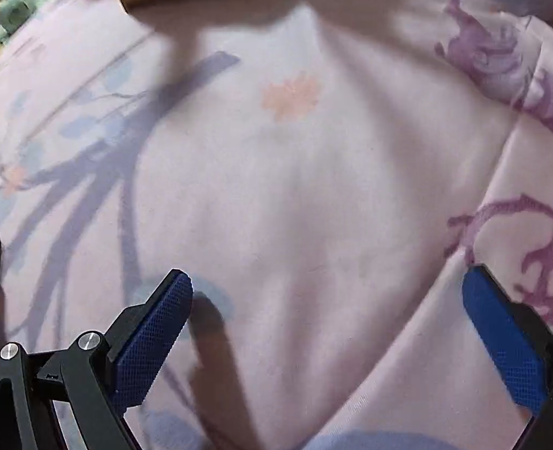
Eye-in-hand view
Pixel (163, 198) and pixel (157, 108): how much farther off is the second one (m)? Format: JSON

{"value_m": 0.029}

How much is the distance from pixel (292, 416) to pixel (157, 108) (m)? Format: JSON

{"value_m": 0.166}

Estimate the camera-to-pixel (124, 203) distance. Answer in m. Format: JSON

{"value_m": 0.148}

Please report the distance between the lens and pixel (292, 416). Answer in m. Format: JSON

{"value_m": 0.098}

